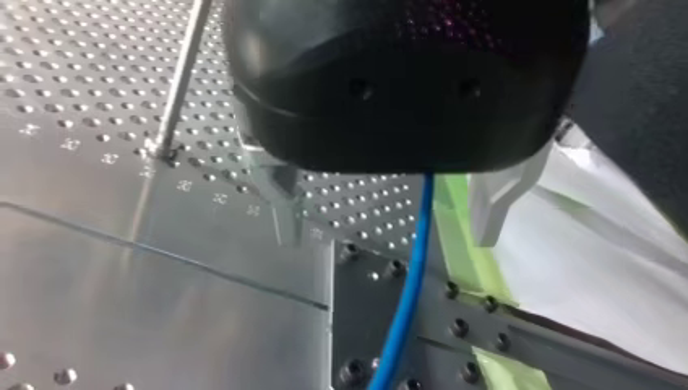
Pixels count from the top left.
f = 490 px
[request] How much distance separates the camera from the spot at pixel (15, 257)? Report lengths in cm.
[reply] 19.6
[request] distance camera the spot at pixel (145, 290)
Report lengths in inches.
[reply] 8.4
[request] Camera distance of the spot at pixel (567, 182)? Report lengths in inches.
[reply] 24.3
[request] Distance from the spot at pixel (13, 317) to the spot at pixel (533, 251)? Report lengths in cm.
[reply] 35.7
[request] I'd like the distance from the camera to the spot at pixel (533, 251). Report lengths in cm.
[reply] 40.9
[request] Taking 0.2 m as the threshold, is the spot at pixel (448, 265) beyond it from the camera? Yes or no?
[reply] Yes
